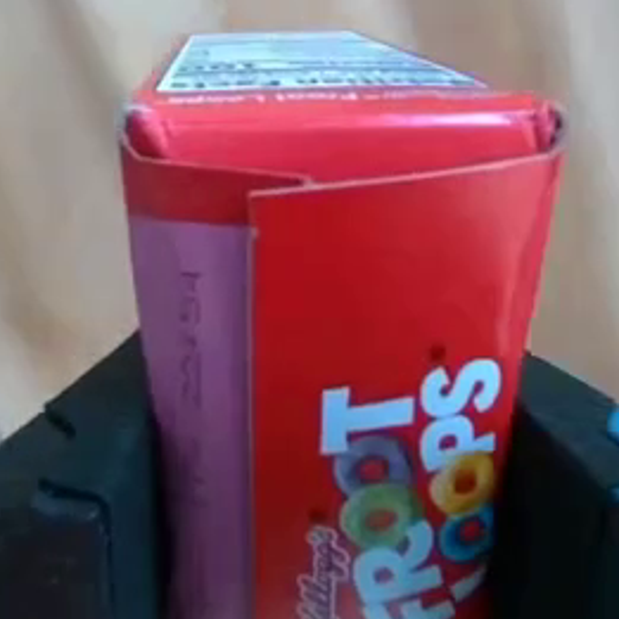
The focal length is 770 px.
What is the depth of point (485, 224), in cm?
6.4
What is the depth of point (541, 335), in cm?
25.7
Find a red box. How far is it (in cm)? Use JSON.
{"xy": [340, 179], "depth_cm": 6.1}
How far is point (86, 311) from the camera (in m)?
0.265
